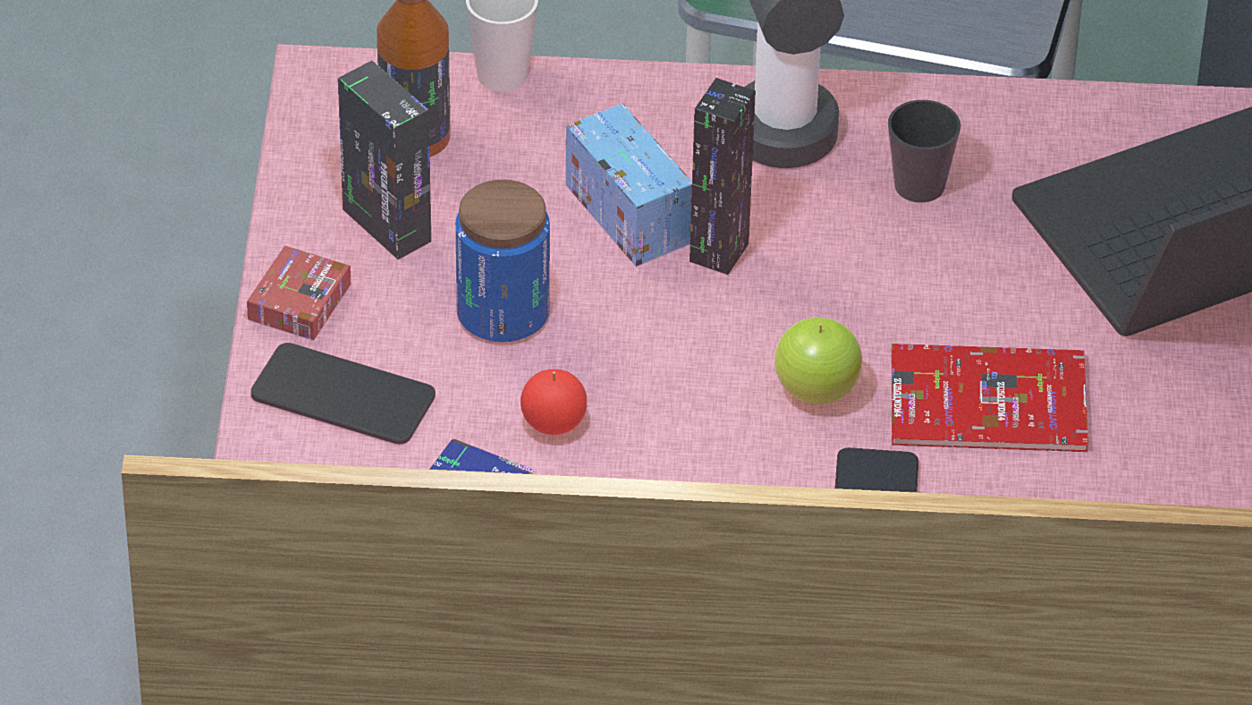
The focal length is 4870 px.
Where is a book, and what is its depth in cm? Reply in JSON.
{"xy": [988, 397], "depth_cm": 453.5}
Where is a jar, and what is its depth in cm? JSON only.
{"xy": [503, 260], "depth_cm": 450.6}
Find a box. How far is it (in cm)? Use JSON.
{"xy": [384, 159], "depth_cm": 458.9}
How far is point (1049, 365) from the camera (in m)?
4.566
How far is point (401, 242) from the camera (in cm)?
465.2
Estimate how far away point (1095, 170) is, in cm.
475.0
